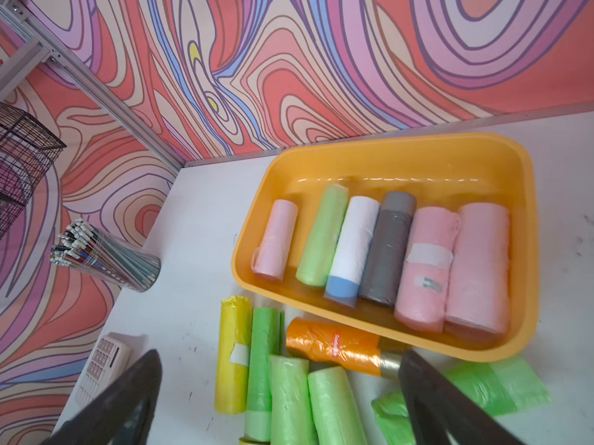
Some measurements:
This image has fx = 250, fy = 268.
From the camera's view, which side of the bright green roll at <292, 424> should I push, right or left, to slide it toward the pink roll at <436, 223>?
Answer: Left.
Which direction would be a mistaken instruction for sliding from the pink roll at <436, 223> over to the bright green roll at <292, 424> in this image, left or right?
Answer: Right.
If y counts upward from the bottom of the image, does max(y of the yellow roll at <235, 316>, y of the bright green roll at <292, 424>) equal the y of the yellow roll at <235, 316>?
Answer: Yes.
